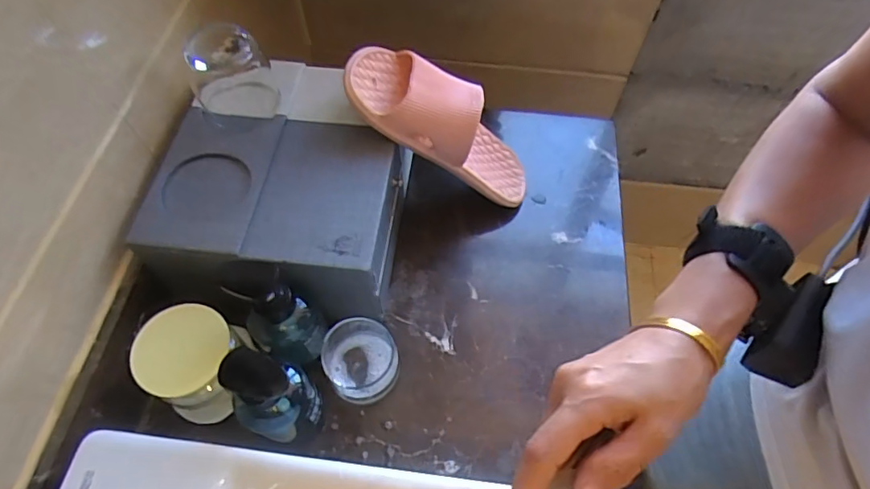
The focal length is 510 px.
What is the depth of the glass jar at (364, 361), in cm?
50.5
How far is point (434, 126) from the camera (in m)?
0.522
